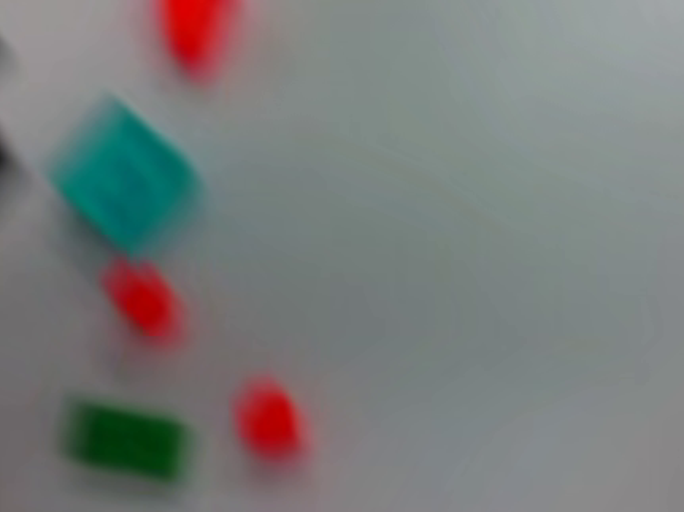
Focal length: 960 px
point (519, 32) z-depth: 294 mm
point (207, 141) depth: 291 mm
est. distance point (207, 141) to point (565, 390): 126 mm
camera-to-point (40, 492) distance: 268 mm
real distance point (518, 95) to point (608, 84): 27 mm
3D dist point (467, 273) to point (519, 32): 77 mm
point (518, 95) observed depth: 289 mm
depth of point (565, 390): 267 mm
